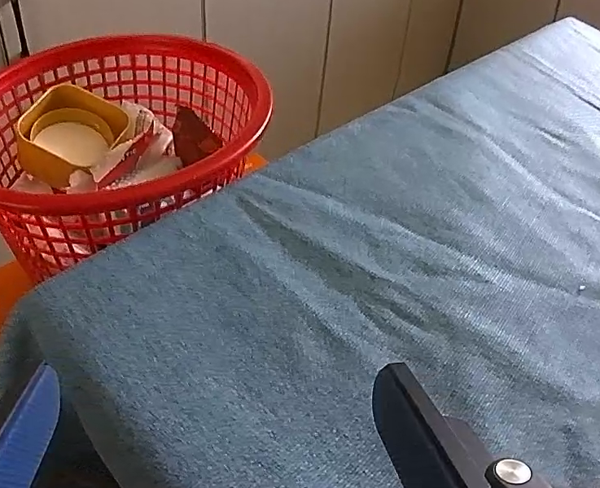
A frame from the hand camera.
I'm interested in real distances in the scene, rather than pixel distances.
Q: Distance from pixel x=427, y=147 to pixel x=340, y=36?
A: roughly 1067 millimetres
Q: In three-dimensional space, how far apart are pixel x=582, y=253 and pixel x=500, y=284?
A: roughly 67 millimetres
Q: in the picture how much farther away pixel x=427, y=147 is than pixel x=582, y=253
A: roughly 41 millimetres
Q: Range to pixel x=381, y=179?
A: roughly 253 millimetres
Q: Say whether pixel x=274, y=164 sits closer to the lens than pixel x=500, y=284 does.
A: no
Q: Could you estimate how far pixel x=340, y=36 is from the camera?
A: roughly 1228 millimetres
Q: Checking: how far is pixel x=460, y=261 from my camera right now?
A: roughly 220 millimetres
